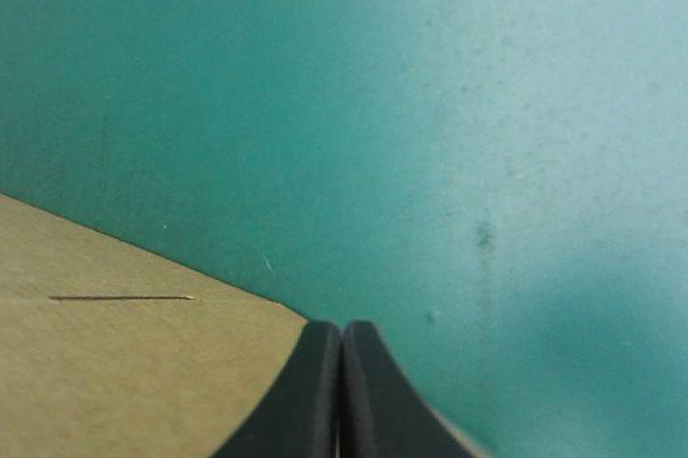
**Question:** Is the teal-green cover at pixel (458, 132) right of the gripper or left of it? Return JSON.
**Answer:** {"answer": "right"}

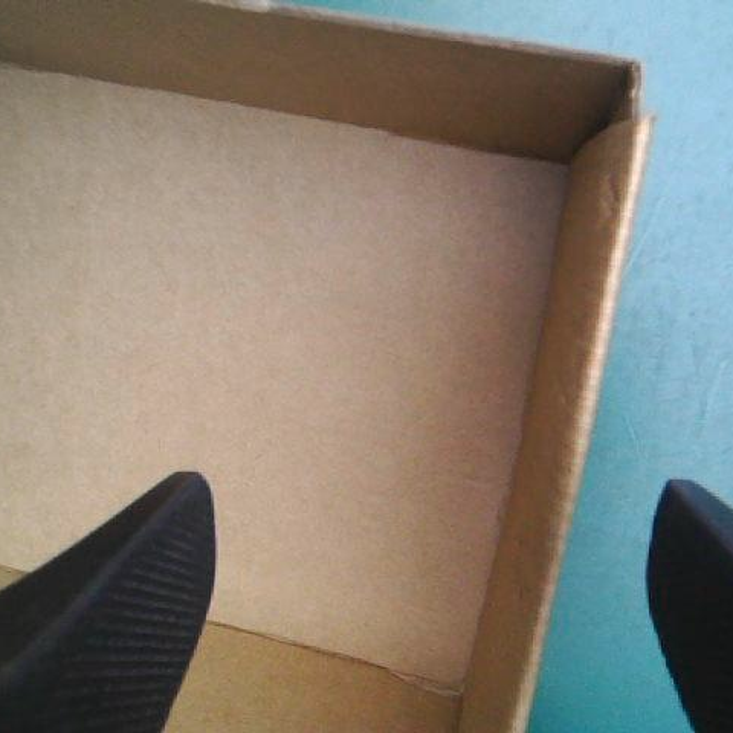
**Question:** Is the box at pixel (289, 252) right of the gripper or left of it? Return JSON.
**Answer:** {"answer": "left"}

